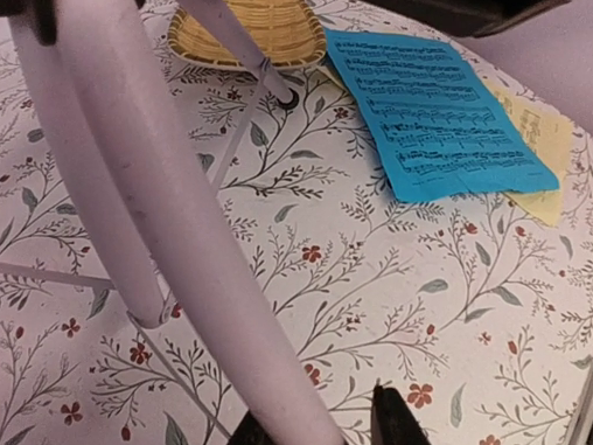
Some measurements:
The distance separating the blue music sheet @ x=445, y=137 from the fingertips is 33.9 centimetres.
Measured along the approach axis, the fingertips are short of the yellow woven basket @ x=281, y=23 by 42.7 centimetres.
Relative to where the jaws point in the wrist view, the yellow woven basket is 9.0 centimetres up.
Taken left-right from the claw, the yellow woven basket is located 5.6 centimetres to the left.
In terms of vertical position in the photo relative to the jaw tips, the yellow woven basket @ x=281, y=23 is further up.
